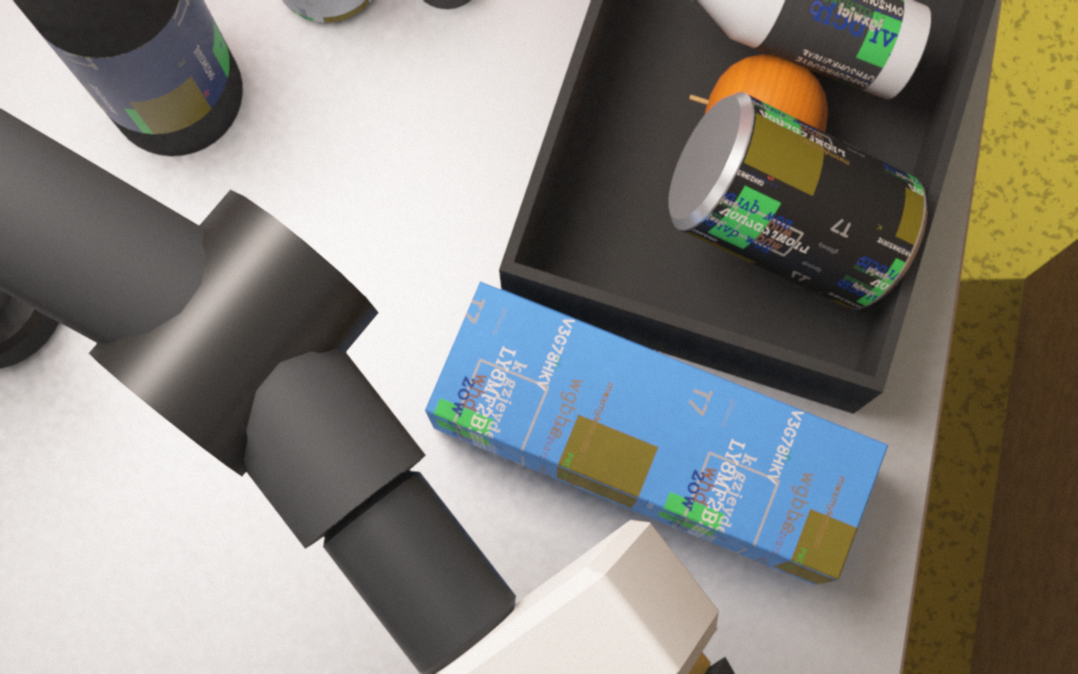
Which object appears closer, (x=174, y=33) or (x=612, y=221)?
(x=174, y=33)

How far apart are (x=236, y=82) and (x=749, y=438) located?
1.124 feet

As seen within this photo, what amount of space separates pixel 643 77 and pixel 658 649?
0.483 metres

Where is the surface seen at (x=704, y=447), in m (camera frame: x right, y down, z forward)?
(0.082, 0.055, 0.771)

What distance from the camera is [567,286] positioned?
2.565 feet

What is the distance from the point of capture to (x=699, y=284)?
85.6 centimetres

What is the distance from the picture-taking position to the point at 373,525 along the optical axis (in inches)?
19.38

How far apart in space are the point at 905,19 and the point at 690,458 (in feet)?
0.818

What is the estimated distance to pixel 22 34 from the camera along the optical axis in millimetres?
887

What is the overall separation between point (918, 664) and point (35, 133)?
144.3cm

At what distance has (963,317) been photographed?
1812mm

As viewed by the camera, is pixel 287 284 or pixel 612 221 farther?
pixel 612 221

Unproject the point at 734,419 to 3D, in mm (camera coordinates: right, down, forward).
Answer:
(97, 41, 774)

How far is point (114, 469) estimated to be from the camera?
84.0cm

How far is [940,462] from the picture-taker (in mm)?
1780

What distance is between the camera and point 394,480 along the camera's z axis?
19.71 inches

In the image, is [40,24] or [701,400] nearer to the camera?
[40,24]
